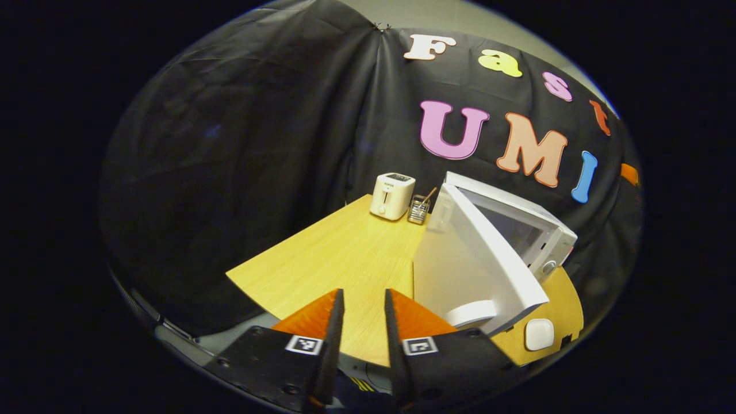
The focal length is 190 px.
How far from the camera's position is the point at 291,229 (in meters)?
0.732

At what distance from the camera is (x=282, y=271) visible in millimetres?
349

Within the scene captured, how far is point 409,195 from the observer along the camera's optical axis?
720 mm

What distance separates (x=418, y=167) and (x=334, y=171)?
395 millimetres

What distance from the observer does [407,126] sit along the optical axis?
29.83 inches

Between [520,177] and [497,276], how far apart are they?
0.751 metres

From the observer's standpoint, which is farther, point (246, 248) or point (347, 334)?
point (246, 248)

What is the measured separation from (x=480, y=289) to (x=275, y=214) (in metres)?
0.676

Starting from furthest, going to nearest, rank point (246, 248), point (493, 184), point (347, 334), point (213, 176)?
point (493, 184) > point (246, 248) > point (213, 176) > point (347, 334)

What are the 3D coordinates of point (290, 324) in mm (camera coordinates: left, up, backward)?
(43, -73, -78)

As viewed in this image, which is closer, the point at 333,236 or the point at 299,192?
the point at 333,236

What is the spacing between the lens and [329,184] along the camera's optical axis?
33.66 inches

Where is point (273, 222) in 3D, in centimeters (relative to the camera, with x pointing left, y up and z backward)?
(35.9, -5.7, -63.7)

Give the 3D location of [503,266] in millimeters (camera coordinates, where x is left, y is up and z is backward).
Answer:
(-119, -56, -120)

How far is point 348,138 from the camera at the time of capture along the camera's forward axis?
799 millimetres

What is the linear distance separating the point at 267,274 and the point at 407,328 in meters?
0.351

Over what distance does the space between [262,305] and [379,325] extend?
0.220 meters

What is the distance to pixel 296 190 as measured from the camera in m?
0.675

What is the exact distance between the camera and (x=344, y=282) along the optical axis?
0.369 meters

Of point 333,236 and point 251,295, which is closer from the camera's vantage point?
point 251,295

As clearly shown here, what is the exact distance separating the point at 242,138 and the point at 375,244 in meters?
0.541

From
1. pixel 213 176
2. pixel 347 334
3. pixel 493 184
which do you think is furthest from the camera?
pixel 493 184

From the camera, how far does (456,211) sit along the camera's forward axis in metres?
0.274
